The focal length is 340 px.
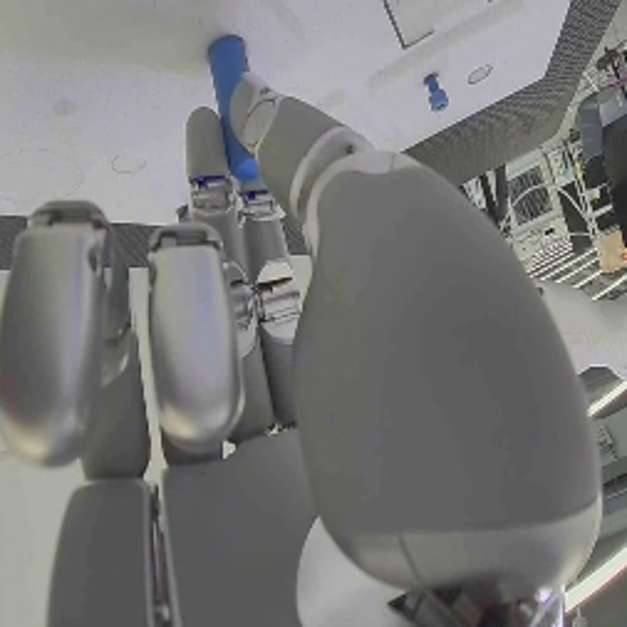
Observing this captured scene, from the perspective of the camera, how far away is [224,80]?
0.396ft

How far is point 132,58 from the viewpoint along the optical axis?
0.382ft

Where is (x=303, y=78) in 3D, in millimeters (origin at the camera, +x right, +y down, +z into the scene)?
(-7, -105, 167)

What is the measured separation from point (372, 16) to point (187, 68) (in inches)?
3.73

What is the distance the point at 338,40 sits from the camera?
0.480ft

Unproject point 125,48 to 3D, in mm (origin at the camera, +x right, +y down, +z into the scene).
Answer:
(-83, -85, 110)

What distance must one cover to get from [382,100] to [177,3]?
153 mm

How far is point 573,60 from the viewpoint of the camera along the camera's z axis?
236 millimetres

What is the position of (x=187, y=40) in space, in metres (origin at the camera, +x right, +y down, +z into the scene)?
(-0.058, -0.093, 0.119)

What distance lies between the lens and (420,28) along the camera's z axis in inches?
5.78

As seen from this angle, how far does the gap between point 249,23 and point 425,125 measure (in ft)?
0.65

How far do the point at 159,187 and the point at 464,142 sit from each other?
0.35 m

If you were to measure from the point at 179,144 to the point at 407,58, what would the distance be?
0.15m

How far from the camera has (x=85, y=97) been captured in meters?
0.12

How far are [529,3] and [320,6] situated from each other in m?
0.14

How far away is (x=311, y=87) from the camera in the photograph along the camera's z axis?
0.18 metres

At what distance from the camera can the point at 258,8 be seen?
0.12 meters

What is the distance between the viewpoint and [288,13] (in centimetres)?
12.3
